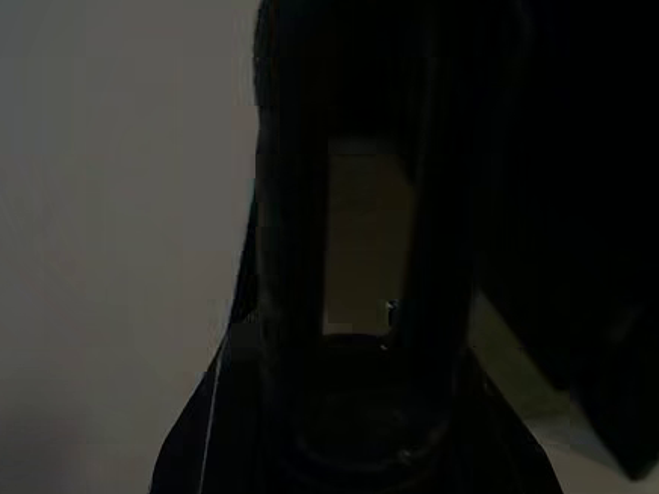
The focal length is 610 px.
[INFO] depth offset the surface at 11,30 relative to the surface at 428,124: 241 mm
[INFO] real distance the surface at 428,124 to the surface at 233,250: 384 mm
[INFO] spatial distance the surface at 82,35 to the surface at 189,447: 310 mm
[INFO] distance from camera to the surface at 233,250: 438 mm
[INFO] further back: the surface at 189,447 or the surface at 14,61: the surface at 14,61
[INFO] camera-to-surface at 105,144 distance: 360 mm
[INFO] depth at the surface at 82,35: 318 mm
[INFO] the surface at 11,30 to the surface at 105,144 dist: 83 mm
